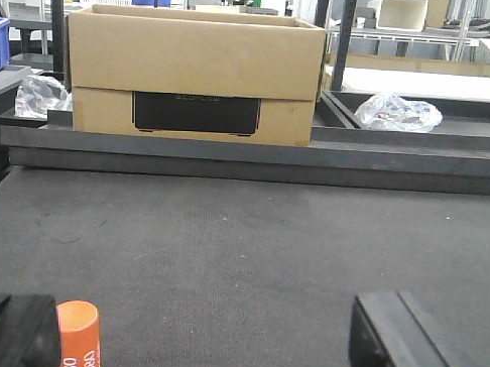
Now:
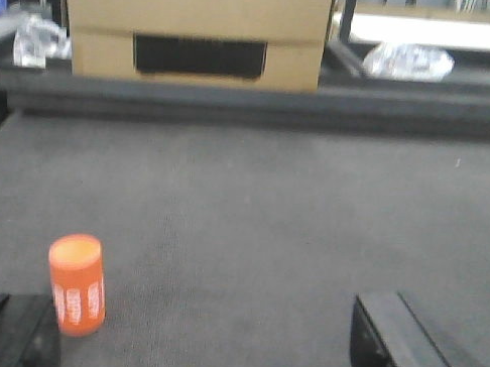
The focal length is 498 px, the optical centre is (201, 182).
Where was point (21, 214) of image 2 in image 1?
[19, 272]
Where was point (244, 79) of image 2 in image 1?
[239, 133]
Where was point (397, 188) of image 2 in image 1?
[390, 243]
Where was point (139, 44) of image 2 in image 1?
[138, 101]
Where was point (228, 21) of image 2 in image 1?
[223, 81]
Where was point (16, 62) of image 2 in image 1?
[18, 115]
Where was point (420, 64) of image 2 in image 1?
[411, 115]
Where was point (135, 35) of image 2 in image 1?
[134, 92]
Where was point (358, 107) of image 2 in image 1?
[350, 162]
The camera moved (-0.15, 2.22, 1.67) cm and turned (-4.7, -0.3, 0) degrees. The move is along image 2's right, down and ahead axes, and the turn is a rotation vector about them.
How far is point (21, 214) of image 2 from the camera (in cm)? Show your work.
Same point in image 1: (19, 272)
Lens distortion: small
Without the rotation = (19, 272) rotated by (4.7, 0.3, 0) degrees = (24, 230)
Shift in y = 230 − 214 = 16 px
Pixels from centre = 230 − 182 = 48 px
Depth = (focal length × move down − pixels from centre × move ahead) ÷ shift = (498 × 2.22 − 48 × 1.67) ÷ 16 = (1105.56 − 80.16) ÷ 16 = 1025.4 ÷ 16 = 64.1 cm
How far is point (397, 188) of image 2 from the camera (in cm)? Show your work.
Same point in image 1: (390, 243)
Lens distortion: small
Without the rotation = (390, 243) rotated by (4.7, 0.3, 0) degrees = (392, 202)
Shift in y = 202 − 188 = 14 px
Pixels from centre = 202 − 182 = 20 px
Depth = (focal length × move down − pixels from centre × move ahead) ÷ shift = (498 × 2.22 − 20 × 1.67) ÷ 14 = (1105.56 − 33.4) ÷ 14 = 1072.16 ÷ 14 = 76.6 cm
